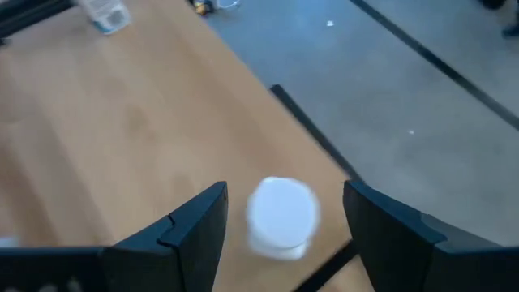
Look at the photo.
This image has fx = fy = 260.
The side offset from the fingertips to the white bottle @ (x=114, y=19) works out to 0.181 meters left.
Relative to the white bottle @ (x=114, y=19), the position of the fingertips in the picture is lower.
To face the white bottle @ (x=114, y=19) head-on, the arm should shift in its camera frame up.
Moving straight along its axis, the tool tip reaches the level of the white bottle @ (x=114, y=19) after 0.230 meters.
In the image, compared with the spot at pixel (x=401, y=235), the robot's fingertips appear higher.
